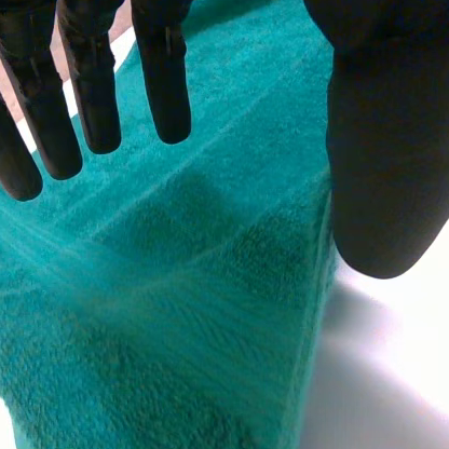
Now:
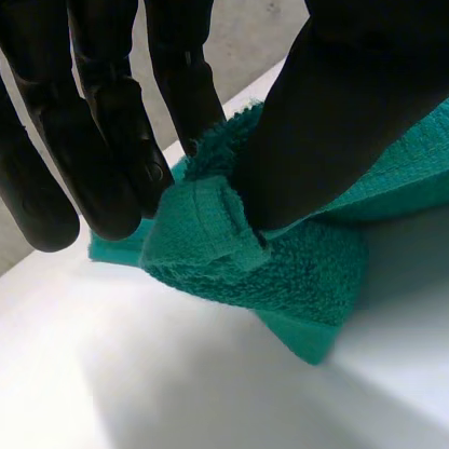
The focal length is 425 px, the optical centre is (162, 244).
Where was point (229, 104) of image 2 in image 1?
[121, 38]
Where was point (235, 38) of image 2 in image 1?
out of view
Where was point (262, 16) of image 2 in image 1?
out of view
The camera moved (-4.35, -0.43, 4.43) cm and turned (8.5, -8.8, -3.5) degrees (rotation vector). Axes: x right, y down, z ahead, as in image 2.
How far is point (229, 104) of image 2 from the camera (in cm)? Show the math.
In image 1: (121, 38)
Lens distortion: small
With the camera's turn undone = (121, 38) rotated by (-8.5, 8.8, 3.5) degrees = (197, 111)
Parallax in x = 197 - 229 = -32 px
Pixels from centre = 197 - 162 = 35 px
Depth = (focal length · move right - pixels from centre · move ahead) / parallax = (425 · (-4.35) - 35 · 4.43) / (-32) = (-1848.75 - 155.05) / (-32) = -2003.8 / (-32) = 62.6 cm
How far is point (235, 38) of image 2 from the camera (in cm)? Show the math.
In image 1: out of view, so can't triangulate
Estimated depth ≈ 64.0 cm
